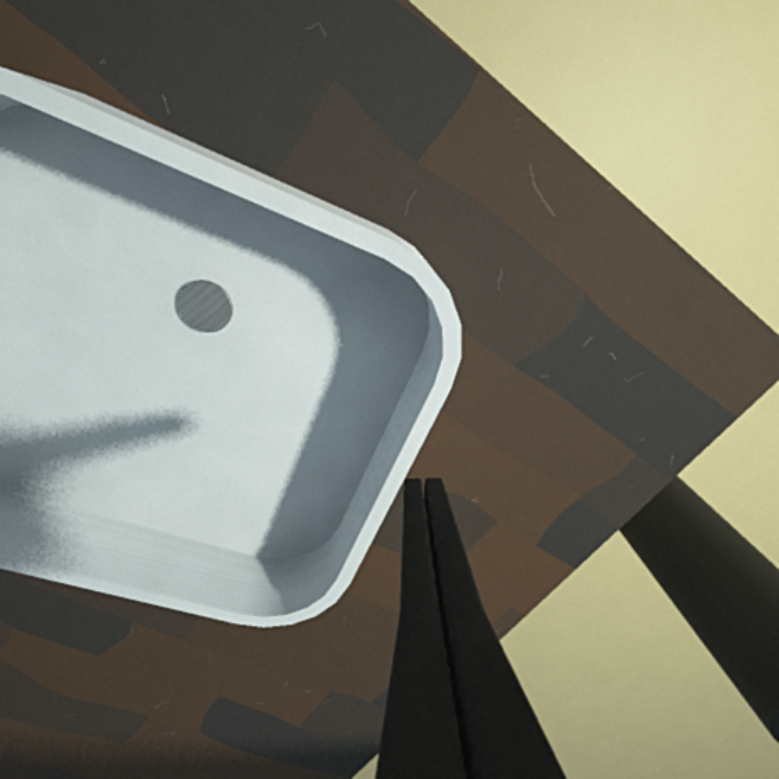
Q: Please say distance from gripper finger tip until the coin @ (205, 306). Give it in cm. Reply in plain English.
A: That's about 12.5 centimeters.
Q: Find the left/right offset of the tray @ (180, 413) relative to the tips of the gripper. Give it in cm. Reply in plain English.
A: It's 10.8 centimeters to the left.
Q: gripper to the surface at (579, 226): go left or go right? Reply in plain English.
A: The answer is right.
